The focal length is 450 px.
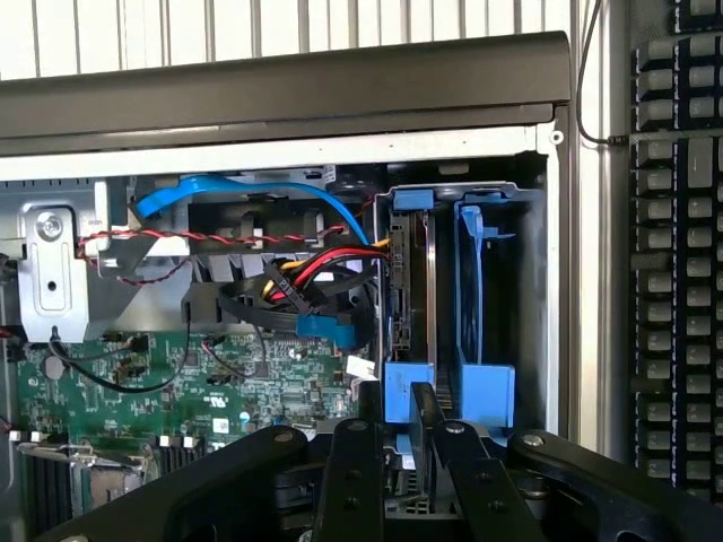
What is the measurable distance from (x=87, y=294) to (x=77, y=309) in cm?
1.2

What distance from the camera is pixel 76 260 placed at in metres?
0.277

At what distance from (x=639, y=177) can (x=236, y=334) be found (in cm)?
31.2

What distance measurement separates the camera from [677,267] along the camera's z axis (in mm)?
290

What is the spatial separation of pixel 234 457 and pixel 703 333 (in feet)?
1.037

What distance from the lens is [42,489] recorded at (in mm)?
382

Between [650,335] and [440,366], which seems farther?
[650,335]

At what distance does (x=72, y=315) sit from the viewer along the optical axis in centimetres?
27.9

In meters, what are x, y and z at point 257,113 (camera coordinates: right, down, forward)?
(-0.042, -0.066, 0.181)

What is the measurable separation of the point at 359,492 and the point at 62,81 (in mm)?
219

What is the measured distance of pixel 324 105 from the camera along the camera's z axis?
0.176 m

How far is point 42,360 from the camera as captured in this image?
37.5cm

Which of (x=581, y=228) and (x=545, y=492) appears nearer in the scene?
(x=545, y=492)

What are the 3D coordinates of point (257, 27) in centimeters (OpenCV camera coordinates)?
(-8.5, -20.3, 35.9)

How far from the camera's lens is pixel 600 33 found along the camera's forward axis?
31.9 centimetres

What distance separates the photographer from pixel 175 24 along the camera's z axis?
1.207 feet

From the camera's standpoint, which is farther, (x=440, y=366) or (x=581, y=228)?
(x=581, y=228)

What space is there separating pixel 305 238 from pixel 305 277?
0.085 m

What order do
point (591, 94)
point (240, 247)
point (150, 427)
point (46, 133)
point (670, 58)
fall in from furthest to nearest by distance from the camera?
point (150, 427)
point (591, 94)
point (670, 58)
point (240, 247)
point (46, 133)

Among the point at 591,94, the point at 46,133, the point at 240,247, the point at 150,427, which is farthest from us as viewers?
the point at 150,427

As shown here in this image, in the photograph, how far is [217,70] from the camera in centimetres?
18.5

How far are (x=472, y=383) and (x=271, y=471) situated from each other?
116mm

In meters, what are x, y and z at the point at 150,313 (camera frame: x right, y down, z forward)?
(-0.177, 0.032, 0.372)
